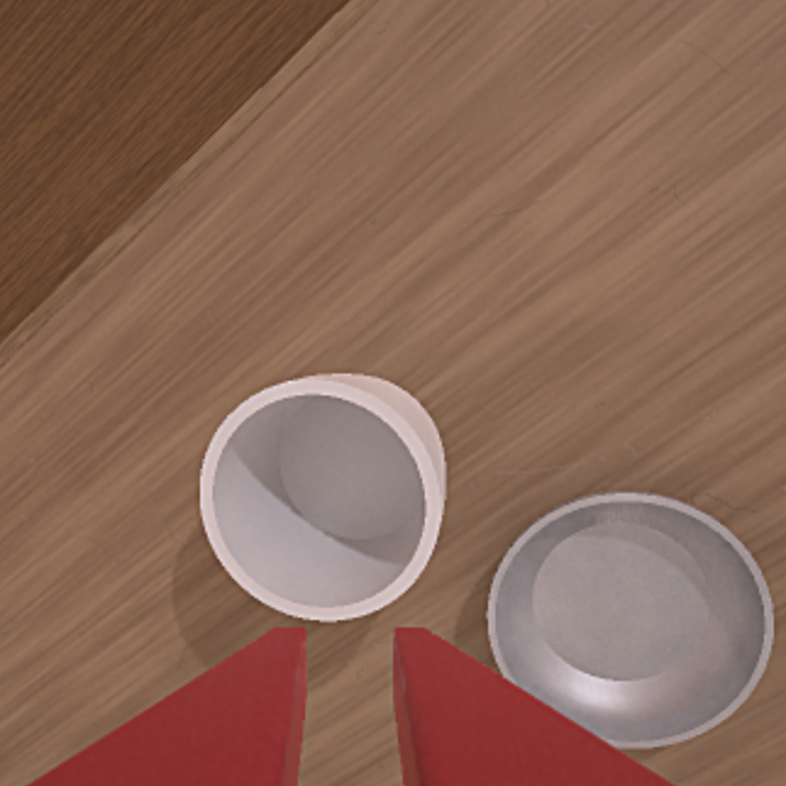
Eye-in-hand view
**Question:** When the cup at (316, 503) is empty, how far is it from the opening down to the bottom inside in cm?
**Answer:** 6 cm

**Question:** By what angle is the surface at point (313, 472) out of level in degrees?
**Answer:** 0 deg

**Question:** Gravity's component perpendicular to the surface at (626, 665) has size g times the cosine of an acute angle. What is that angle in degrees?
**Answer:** 0 deg

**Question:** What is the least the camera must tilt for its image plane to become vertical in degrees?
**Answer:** 78 deg

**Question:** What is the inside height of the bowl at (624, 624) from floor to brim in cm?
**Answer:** 2 cm

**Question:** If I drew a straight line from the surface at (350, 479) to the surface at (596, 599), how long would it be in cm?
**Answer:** 10 cm

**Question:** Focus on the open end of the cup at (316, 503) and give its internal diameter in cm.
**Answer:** 7 cm

